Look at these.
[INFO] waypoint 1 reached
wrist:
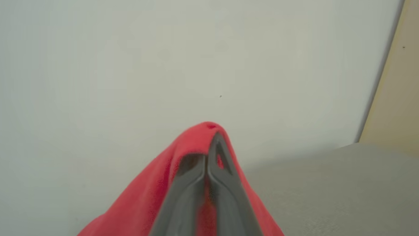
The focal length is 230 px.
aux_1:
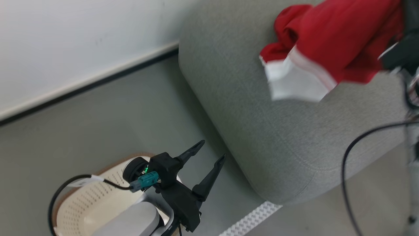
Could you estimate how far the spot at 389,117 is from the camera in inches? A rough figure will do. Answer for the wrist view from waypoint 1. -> 32
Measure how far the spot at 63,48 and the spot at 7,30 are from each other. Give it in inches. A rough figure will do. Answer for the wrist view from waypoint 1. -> 3
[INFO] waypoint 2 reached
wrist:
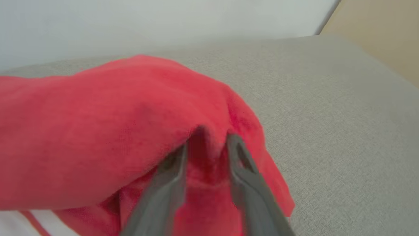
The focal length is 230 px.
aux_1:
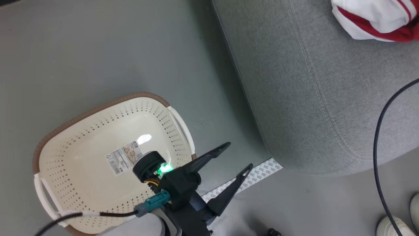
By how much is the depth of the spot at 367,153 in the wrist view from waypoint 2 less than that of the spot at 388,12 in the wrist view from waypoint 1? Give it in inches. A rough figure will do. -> 17
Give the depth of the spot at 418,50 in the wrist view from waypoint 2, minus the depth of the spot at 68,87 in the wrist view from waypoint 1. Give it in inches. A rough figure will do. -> 6
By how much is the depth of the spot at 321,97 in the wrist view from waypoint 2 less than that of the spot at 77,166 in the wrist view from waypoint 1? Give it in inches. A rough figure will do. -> 6
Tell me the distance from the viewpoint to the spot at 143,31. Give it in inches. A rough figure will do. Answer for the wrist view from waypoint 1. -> 20
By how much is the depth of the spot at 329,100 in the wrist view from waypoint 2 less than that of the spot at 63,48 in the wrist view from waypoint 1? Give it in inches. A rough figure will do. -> 2
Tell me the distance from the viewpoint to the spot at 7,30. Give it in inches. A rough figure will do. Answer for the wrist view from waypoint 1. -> 16
